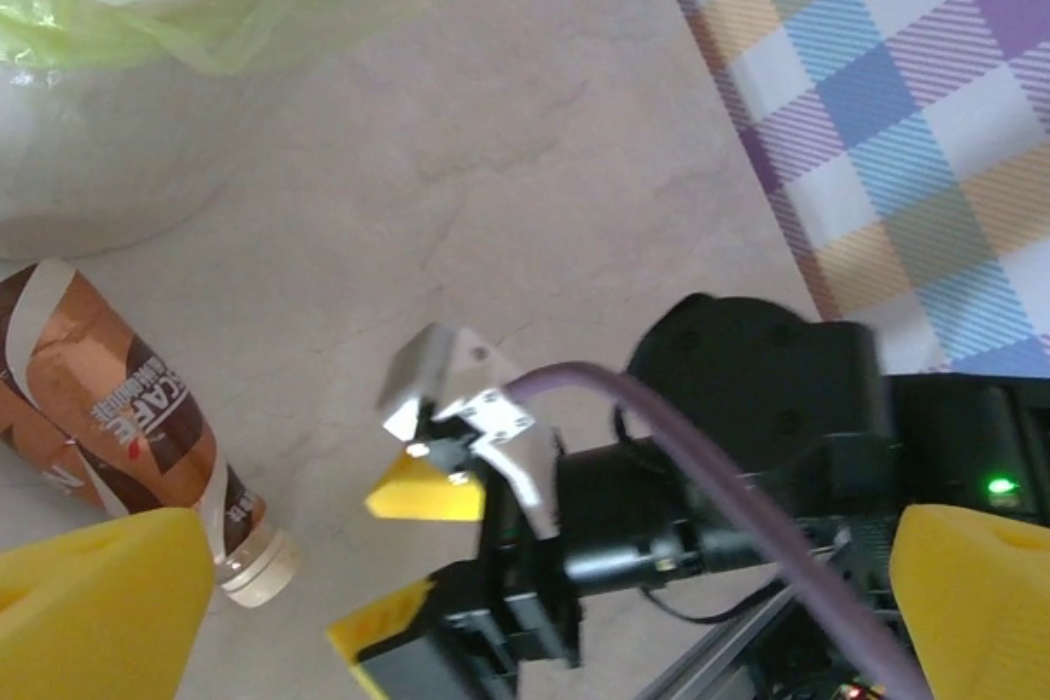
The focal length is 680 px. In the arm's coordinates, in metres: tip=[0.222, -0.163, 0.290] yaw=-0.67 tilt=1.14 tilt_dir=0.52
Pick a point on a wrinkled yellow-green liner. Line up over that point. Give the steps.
Wrinkled yellow-green liner: at (260, 25)
Spot straight below the gripper: (132, 649)
Error right in the image ≈ -0.048 m, ignoring height (the point only appears right of the landing spot because of the viewpoint)
Error up in the image ≈ 0.127 m
Image right, in the arm's axes = (cos(yaw), sin(yaw)) = (cos(-0.67), sin(-0.67)) = (0.784, -0.621)
Image up, in the arm's axes = (-sin(yaw), cos(yaw)) = (0.621, 0.784)
Move = error right * image right + error up * image up = -0.048 * (0.784, -0.621) + 0.127 * (0.621, 0.784) = (0.041, 0.129) m
New position = tip + move = (0.222, -0.163) + (0.041, 0.129) = (0.263, -0.034) m
Length of the move = sqrt(0.041^2 + 0.129^2) = 0.135 m
Already lined up (within 0.02 m)? 0.135 >= 0.02, so no
